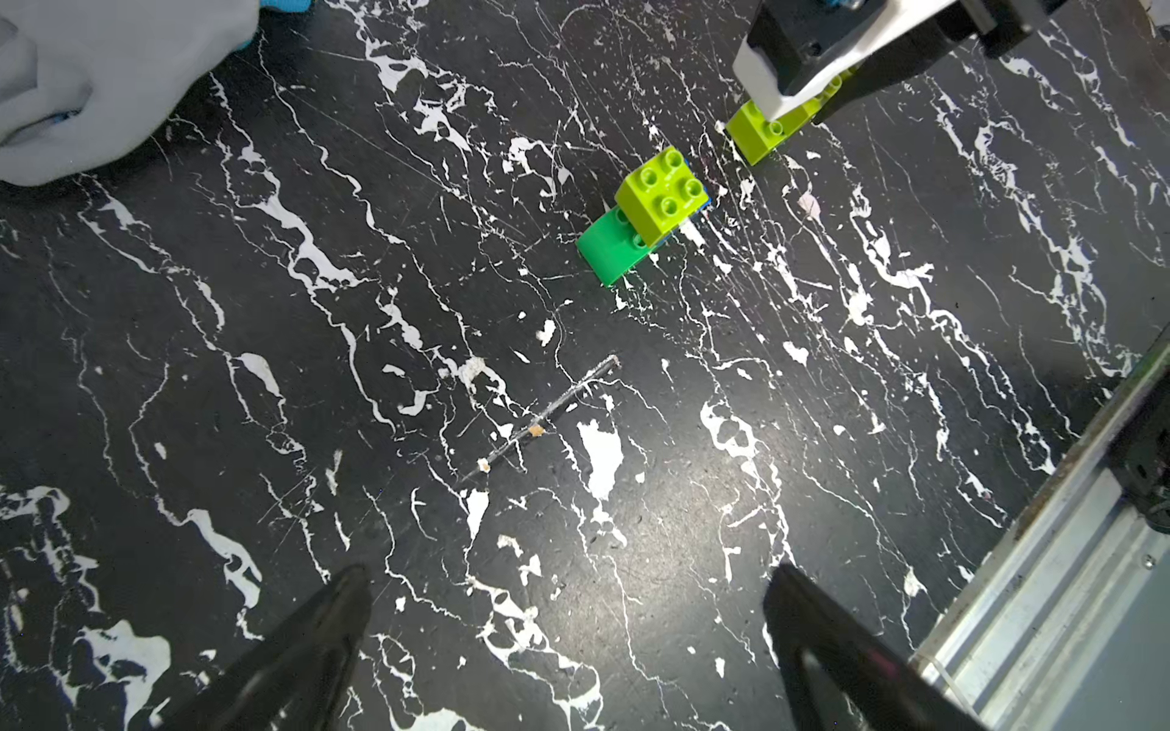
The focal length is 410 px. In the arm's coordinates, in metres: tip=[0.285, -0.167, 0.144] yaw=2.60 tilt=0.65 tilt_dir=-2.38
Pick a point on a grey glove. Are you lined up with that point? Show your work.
Grey glove: at (103, 59)
Where the gripper would land if lowered straight down: (525, 496)
Gap right in the picture ≈ -0.197 m
Gap up in the picture ≈ 0.192 m
Picture right, in the arm's axes = (cos(yaw), sin(yaw)) = (cos(2.60), sin(2.60)) = (-0.857, 0.516)
Picture up, in the arm's axes = (-sin(yaw), cos(yaw)) = (-0.516, -0.857)
Move = gap right × picture right + gap up × picture up = -0.197 × (-0.857, 0.516) + 0.192 × (-0.516, -0.857) = (0.070, -0.266) m
Goal = tip + move = (0.285, -0.167) + (0.070, -0.266) = (0.355, -0.433) m
Distance to move = √(0.070² + (-0.266)²) = 0.275 m
Lined up (within 0.02 m)? 0.275 ≥ 0.02, so no
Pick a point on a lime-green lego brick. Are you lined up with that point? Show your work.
Lime-green lego brick: at (660, 196)
Where the gripper would land if lowered straight down: (525, 496)
Gap right in the picture ≈ 0.057 m
Gap up in the picture ≈ 0.137 m
Picture right, in the arm's axes = (cos(yaw), sin(yaw)) = (cos(2.60), sin(2.60)) = (-0.857, 0.516)
Picture up, in the arm's axes = (-sin(yaw), cos(yaw)) = (-0.516, -0.857)
Move = gap right × picture right + gap up × picture up = 0.057 × (-0.857, 0.516) + 0.137 × (-0.516, -0.857) = (-0.120, -0.088) m
Goal = tip + move = (0.285, -0.167) + (-0.120, -0.088) = (0.165, -0.255) m
Distance to move = √((-0.120)² + (-0.088)²) = 0.149 m
Lined up (within 0.02 m)? 0.149 ≥ 0.02, so no
